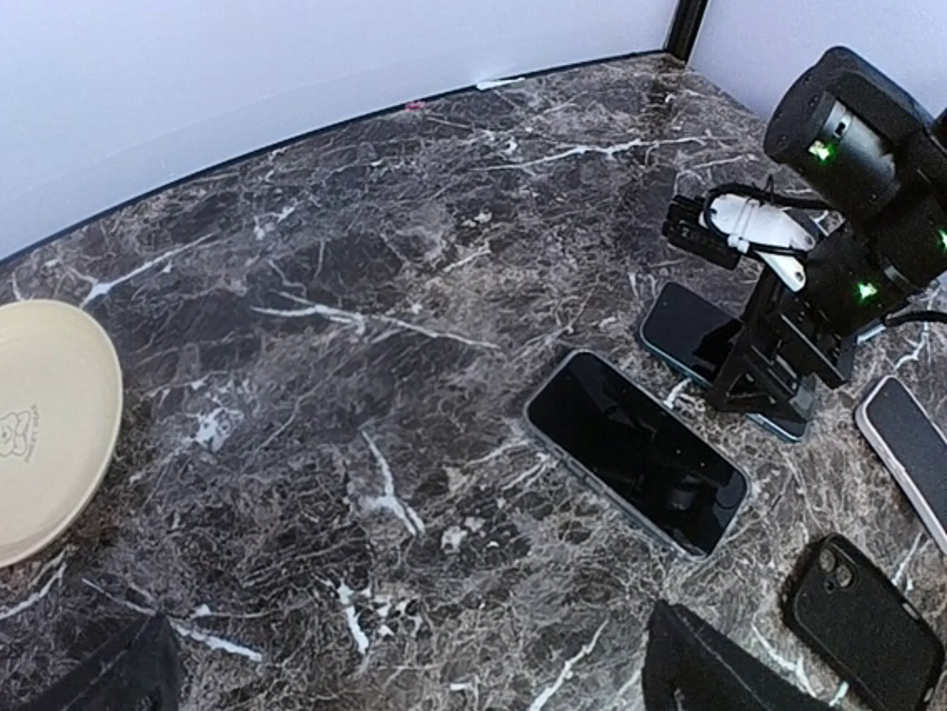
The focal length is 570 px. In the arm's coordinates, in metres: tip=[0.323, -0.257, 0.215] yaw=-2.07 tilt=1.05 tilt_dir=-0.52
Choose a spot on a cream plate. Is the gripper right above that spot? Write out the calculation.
Cream plate: at (7, 421)
Spot straight below the gripper: (398, 689)
Error right in the image ~ -0.269 m
Error up in the image ~ 0.145 m
Image right, in the arm's axes = (cos(yaw), sin(yaw)) = (cos(-2.07), sin(-2.07)) = (-0.479, -0.878)
Image up, in the arm's axes = (-sin(yaw), cos(yaw)) = (0.878, -0.479)
Move = error right * image right + error up * image up = -0.269 * (-0.479, -0.878) + 0.145 * (0.878, -0.479) = (0.256, 0.167) m
Target = tip + move = (0.323, -0.257) + (0.256, 0.167) = (0.579, -0.090) m
Distance to move = sqrt(0.256**2 + 0.167**2) = 0.306 m
Lined up (within 0.02 m)? 0.306 >= 0.02, so no
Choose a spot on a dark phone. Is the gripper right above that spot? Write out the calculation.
Dark phone: at (682, 316)
Spot straight below the gripper: (398, 689)
Error right in the image ~ 0.208 m
Error up in the image ~ 0.232 m
Image right, in the arm's axes = (cos(yaw), sin(yaw)) = (cos(-2.07), sin(-2.07)) = (-0.479, -0.878)
Image up, in the arm's axes = (-sin(yaw), cos(yaw)) = (0.878, -0.479)
Move = error right * image right + error up * image up = 0.208 * (-0.479, -0.878) + 0.232 * (0.878, -0.479) = (0.104, -0.294) m
Target = tip + move = (0.323, -0.257) + (0.104, -0.294) = (0.427, -0.551) m
Distance to move = sqrt(0.104**2 + (-0.294)**2) = 0.312 m
Lined up (within 0.02 m)? 0.312 >= 0.02, so no
